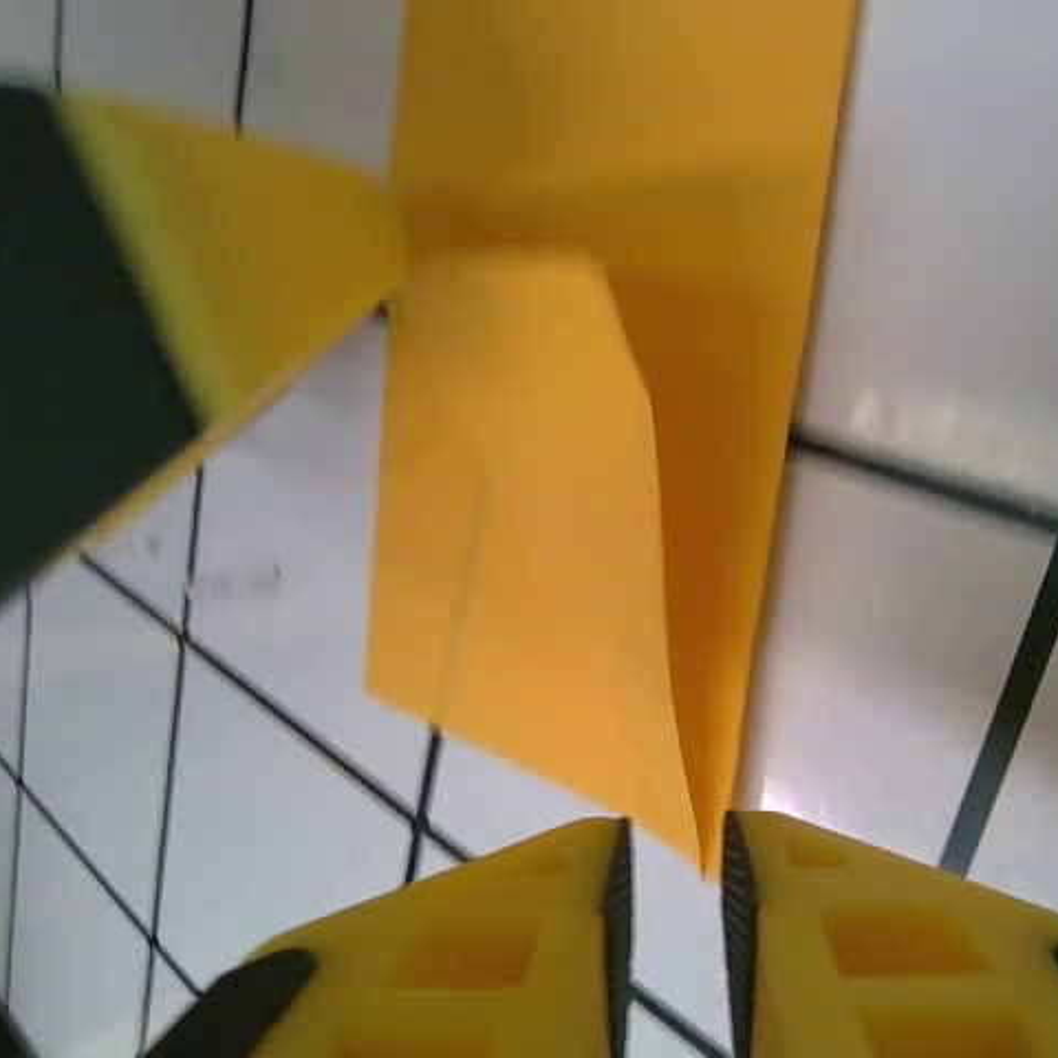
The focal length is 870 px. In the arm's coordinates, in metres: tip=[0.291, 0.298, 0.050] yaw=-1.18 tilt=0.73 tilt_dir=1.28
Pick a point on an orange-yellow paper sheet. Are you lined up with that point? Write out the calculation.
Orange-yellow paper sheet: pixel (609, 166)
Where the gripper would land, going straight down: (841, 762)
Error right in the image ≈ -0.037 m
Error up in the image ≈ 0.094 m
Image right, in the arm's axes = (cos(yaw), sin(yaw)) = (cos(-1.18), sin(-1.18)) = (0.381, -0.925)
Image up, in the arm's axes = (-sin(yaw), cos(yaw)) = (0.925, 0.381)
Move = error right * image right + error up * image up = -0.037 * (0.381, -0.925) + 0.094 * (0.925, 0.381) = (0.073, 0.070) m
Goal = tip + move = (0.291, 0.298) + (0.073, 0.070) = (0.364, 0.368) m
Distance to move = sqrt(0.073^2 + 0.070^2) = 0.101 m
Lined up (within 0.02 m)? 0.101 >= 0.02, so no
